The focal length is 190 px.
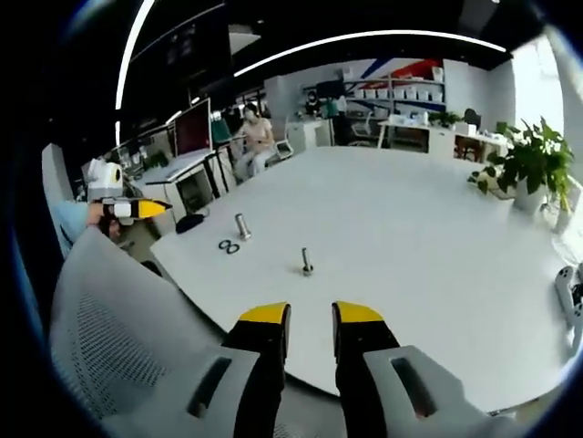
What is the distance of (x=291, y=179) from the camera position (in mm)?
786

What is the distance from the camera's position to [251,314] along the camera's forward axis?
9.0 centimetres

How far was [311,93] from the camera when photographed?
4.52 meters

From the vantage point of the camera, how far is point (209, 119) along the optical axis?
2.190 ft

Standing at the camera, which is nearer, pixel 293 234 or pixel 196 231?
pixel 293 234

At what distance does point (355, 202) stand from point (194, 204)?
8.897 ft

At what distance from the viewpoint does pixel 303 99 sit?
544.1 centimetres

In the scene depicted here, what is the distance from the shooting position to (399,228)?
41.1cm

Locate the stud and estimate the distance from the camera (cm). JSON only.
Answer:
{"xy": [307, 265], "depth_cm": 33.7}

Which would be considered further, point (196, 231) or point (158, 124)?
point (158, 124)

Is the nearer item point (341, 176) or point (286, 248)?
point (286, 248)

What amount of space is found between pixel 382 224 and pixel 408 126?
2857mm

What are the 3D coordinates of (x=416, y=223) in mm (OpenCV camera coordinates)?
(276, 14, 416)

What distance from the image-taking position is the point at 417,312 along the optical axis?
23.1 centimetres

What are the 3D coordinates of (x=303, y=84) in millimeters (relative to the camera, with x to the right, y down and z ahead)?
(-16, -4369, 5231)

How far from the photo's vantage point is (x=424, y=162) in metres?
0.79

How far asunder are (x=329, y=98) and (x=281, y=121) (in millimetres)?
1908

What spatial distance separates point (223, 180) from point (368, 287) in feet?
7.17
